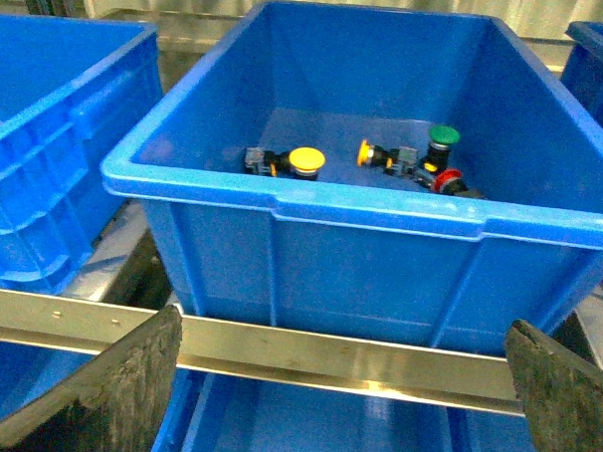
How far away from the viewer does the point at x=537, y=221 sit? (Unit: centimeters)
About 21.7 cm.
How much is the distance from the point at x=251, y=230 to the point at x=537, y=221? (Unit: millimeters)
About 169 mm.
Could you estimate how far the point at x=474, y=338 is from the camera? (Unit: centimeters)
About 31.4 cm.
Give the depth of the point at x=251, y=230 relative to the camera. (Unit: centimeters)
About 26.0 cm.
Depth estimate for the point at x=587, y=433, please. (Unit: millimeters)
About 74 mm.
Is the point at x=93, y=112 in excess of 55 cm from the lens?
No.
